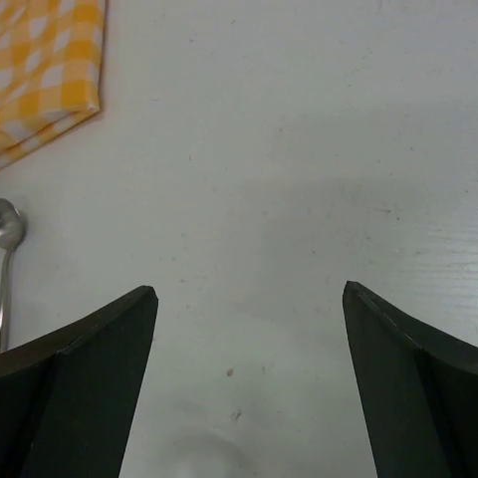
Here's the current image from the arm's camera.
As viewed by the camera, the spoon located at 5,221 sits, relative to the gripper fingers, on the left.
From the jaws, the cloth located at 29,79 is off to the left as seen in the photo.
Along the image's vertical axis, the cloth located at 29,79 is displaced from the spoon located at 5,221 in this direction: up.
